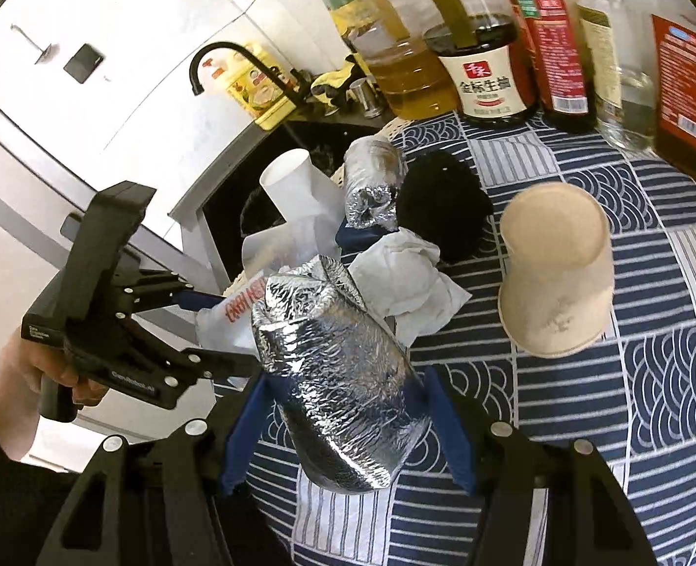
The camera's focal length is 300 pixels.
Input: Depth reading at the spot at (438,135), in millimetres?
Output: 307 mm, roughly.
Input: Camera distance of the spot at (331,276), in millimetres?
Output: It's 115 mm away.
Input: Using depth, how far is the spot at (331,276) from the spot at (292,94), in millimetres?
Output: I'd say 640 mm.
